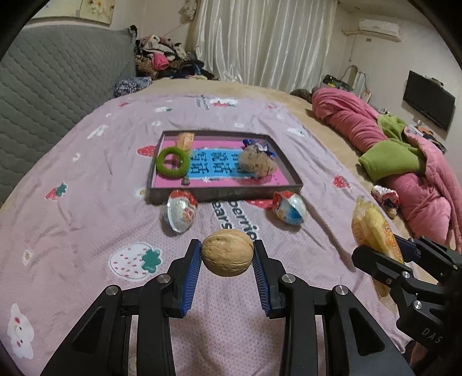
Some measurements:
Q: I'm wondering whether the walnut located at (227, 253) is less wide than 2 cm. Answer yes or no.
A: No.
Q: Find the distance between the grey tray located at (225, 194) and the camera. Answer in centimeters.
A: That's 32.3 cm.
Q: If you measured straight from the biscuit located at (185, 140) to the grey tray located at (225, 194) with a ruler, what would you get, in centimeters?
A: Straight line: 18.7 cm.
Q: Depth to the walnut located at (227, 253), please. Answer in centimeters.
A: Depth: 10.1 cm.
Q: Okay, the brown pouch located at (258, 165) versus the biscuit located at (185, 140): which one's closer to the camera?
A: Looks like the brown pouch.
